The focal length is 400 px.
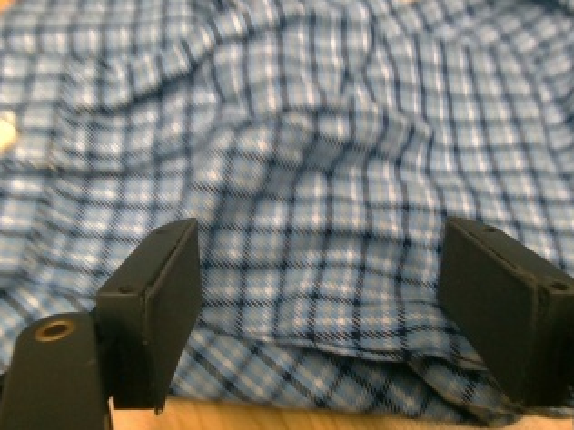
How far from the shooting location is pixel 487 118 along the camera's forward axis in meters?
0.154

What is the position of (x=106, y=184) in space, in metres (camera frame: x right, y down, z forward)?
(-0.057, -0.010, 0.123)

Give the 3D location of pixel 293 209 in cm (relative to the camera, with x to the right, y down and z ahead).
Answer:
(0.2, -0.2, 13.1)

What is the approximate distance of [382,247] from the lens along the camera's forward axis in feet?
0.423

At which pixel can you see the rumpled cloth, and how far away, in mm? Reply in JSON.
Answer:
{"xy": [307, 135], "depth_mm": 128}

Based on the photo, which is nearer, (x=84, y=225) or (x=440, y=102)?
(x=84, y=225)

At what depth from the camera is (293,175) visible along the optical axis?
0.131 meters

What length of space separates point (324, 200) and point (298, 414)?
6.6 cm

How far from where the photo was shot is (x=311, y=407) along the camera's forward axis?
111 millimetres

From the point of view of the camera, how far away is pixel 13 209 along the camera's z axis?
0.110m

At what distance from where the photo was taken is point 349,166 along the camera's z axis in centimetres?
13.8

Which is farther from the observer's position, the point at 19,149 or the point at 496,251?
the point at 19,149

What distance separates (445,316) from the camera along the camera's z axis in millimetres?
98

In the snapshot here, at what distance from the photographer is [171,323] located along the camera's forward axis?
7.4 cm

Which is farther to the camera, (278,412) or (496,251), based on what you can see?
(278,412)

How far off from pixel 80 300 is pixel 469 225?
10.6 cm

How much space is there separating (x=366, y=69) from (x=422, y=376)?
4.57 inches

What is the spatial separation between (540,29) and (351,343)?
165mm
